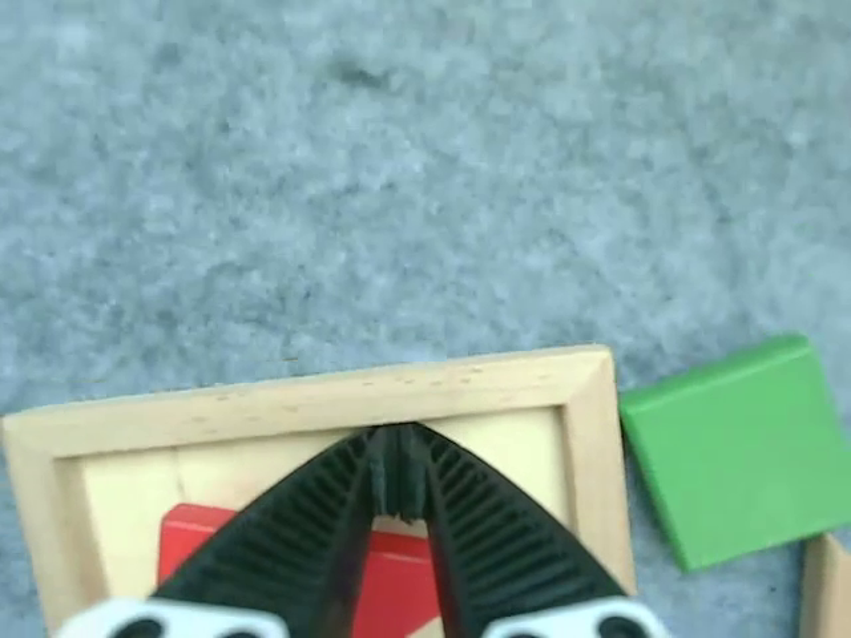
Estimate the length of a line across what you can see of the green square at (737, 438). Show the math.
Physical size ≈ 3.5 cm
Edge pixels: (711, 366), (777, 544)
Apparent size = √((777 − 711)² + (544 − 366)²) = 190 px
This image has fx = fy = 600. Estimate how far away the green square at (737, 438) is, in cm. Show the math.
Depth = focal length × physical size ÷ apparent size = 600 × 3.5 ÷ 190 = 11.1 cm
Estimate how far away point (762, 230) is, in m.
0.11
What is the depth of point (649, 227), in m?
0.11
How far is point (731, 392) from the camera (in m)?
0.11
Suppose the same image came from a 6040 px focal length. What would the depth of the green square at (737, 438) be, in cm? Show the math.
Depth = focal length × physical size ÷ apparent size = 6040 × 3.5 ÷ 190 = 111.3 cm
